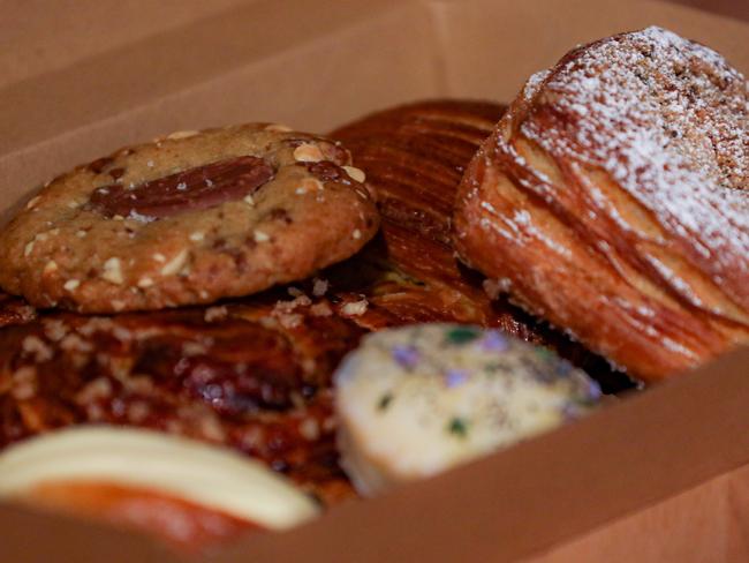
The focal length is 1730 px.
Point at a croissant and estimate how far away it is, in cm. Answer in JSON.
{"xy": [620, 201], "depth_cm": 40.1}
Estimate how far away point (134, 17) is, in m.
0.529
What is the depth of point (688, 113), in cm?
42.7
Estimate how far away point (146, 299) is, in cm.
39.6
